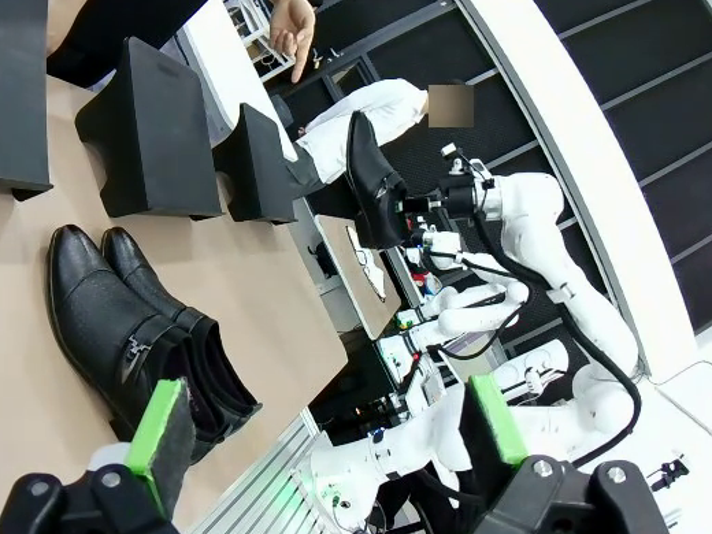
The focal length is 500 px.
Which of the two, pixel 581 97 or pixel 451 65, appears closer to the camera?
pixel 581 97

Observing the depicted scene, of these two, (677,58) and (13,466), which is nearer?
(13,466)

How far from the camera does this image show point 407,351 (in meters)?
2.221

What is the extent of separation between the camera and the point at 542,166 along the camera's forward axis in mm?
3982

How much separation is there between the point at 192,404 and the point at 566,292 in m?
0.671

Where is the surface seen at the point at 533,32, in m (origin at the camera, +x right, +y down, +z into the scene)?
(1.530, -1.974, 3.716)

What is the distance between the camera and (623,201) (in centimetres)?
365.0

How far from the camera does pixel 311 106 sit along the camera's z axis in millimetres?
4396

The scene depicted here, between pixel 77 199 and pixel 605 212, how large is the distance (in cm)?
396.7

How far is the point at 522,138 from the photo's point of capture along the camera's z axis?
398.9 cm

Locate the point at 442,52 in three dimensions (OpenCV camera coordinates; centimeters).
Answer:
(78.3, -187.9, 406.0)

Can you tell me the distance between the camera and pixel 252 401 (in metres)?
0.530

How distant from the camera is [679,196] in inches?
139.86

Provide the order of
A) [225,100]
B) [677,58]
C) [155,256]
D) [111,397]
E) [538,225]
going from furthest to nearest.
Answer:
[677,58], [225,100], [538,225], [155,256], [111,397]

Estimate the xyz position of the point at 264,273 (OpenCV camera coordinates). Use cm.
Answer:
(-18.4, 1.3, 99.5)

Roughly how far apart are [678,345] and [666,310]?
0.338 m

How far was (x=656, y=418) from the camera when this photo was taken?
9.962 ft

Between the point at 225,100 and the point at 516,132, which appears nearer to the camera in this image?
the point at 225,100

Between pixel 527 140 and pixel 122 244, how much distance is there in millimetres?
4005

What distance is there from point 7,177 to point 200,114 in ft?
1.453

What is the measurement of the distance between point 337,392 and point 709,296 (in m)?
3.452

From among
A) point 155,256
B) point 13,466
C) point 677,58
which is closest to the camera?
point 13,466

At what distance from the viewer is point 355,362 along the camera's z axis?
81.62 inches
